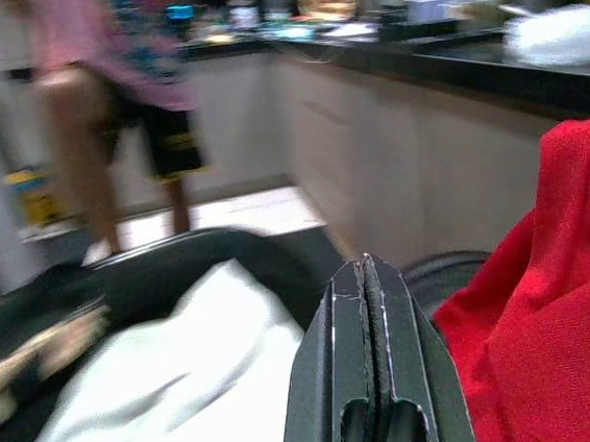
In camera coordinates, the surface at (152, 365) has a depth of 30.9 cm.
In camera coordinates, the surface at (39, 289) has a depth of 37.0 cm.
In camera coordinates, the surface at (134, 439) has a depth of 28.2 cm.
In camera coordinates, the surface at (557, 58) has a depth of 54.2 cm.
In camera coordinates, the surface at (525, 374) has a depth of 15.5 cm.
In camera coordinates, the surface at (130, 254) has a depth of 39.4 cm.
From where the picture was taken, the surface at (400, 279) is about 8.7 cm away.
